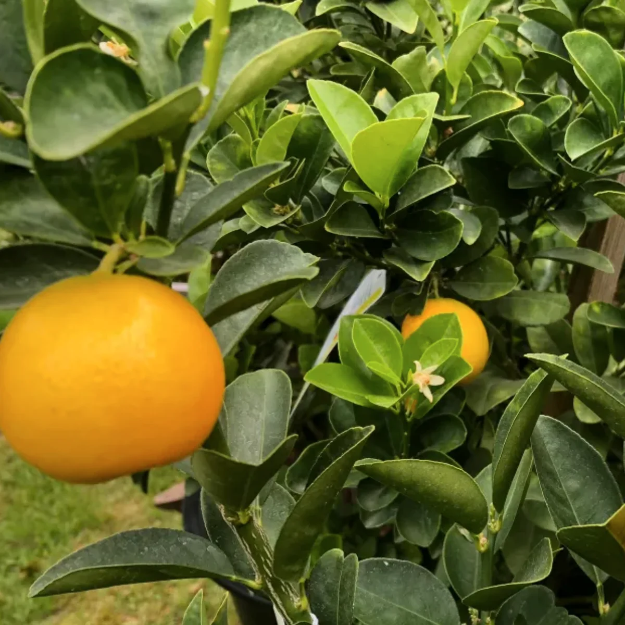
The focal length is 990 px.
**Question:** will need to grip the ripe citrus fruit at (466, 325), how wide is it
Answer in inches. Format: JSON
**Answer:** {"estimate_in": 1.5}

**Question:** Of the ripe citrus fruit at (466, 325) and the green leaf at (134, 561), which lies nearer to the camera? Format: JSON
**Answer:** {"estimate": "green leaf"}

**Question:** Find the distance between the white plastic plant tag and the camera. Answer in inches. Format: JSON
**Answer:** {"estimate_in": 18.1}

